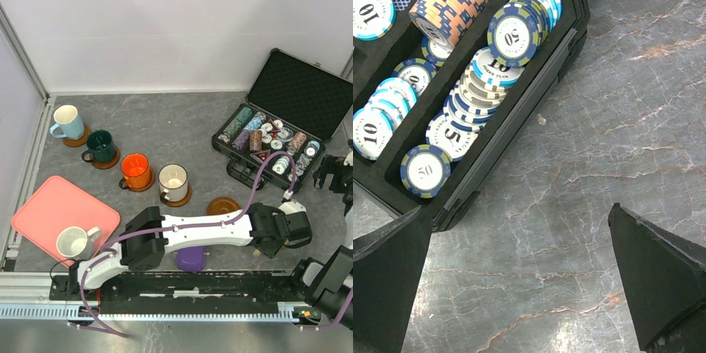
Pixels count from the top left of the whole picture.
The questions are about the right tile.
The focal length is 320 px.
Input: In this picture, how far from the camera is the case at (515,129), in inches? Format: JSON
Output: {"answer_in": 9.4}
